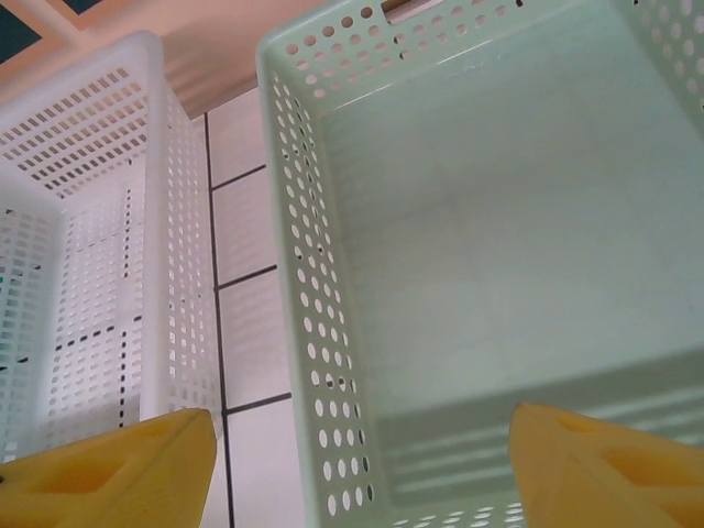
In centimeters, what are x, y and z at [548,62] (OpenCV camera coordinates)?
(14.1, -14.8, 31.0)

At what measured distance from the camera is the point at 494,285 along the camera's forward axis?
0.894ft

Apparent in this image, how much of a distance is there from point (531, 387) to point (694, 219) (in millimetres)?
131

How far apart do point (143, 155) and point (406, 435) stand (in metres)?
0.361

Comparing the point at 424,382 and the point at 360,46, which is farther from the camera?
the point at 360,46

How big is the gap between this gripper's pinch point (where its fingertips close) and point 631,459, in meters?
0.049

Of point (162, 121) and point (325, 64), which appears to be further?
point (325, 64)

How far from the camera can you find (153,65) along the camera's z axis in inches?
12.46

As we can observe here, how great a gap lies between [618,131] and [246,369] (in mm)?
300

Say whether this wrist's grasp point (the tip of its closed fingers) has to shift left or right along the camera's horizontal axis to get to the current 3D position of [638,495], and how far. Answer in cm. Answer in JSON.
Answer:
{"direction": "right", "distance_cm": 3.6}

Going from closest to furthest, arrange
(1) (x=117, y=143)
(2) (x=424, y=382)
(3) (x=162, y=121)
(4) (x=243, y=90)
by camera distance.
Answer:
(2) (x=424, y=382) → (3) (x=162, y=121) → (1) (x=117, y=143) → (4) (x=243, y=90)

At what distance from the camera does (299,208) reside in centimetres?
27.8

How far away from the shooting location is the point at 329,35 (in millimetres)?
315

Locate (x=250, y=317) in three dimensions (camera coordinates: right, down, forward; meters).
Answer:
(-0.078, 0.038, 0.336)

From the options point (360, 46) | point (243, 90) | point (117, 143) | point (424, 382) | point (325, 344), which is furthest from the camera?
point (243, 90)

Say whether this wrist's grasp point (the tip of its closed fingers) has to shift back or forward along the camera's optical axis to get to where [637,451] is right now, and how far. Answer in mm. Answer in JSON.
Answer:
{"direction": "back", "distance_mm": 24}

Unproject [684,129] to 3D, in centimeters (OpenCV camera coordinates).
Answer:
(20.0, -8.4, 25.9)

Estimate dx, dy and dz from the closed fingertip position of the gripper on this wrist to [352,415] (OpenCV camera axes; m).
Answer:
(-0.002, 0.050, 0.157)

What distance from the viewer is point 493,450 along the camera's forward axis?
0.242m

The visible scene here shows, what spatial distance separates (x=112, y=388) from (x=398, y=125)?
31.7 cm

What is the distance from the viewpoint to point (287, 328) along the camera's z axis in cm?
22.4

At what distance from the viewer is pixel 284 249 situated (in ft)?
0.796

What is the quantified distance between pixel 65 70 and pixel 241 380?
298 millimetres

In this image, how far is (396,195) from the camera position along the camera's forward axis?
1.051 feet

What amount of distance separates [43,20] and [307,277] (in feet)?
1.138

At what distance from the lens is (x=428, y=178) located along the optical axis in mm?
315

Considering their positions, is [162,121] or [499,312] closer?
[499,312]
